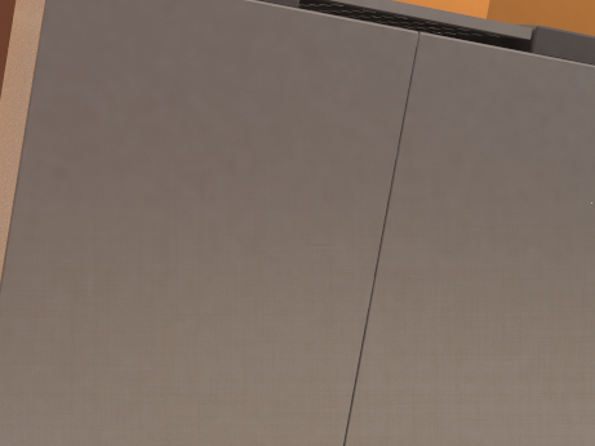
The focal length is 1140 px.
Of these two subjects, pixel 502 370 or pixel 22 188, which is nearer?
pixel 22 188

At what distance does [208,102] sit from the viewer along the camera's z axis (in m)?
0.40

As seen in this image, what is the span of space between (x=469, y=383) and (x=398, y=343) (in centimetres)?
3

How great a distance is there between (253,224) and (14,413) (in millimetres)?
106

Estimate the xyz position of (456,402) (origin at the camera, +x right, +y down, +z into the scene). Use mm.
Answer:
(62, 70, 449)

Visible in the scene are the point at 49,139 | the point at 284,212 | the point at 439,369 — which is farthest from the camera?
the point at 439,369

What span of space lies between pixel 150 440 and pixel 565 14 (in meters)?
6.78

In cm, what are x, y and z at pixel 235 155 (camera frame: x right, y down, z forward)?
(-2, -2, 41)

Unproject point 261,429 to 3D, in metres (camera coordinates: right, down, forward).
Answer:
(-0.01, 0.08, 0.43)

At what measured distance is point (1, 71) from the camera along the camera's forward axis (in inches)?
212

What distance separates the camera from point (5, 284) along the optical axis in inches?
15.5

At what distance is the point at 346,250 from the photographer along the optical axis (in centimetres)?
43

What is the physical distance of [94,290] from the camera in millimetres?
403

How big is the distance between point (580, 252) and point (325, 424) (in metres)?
0.12

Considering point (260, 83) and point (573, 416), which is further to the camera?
point (573, 416)

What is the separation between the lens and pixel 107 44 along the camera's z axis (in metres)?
0.39

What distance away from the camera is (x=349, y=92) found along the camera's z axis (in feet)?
1.36

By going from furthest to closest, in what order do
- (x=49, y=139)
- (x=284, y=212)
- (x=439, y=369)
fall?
1. (x=439, y=369)
2. (x=284, y=212)
3. (x=49, y=139)

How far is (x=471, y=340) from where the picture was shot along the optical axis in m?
0.45

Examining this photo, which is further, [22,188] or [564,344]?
[564,344]

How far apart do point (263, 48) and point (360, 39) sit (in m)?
0.04

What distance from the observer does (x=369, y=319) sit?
43 cm

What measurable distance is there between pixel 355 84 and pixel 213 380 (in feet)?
0.39
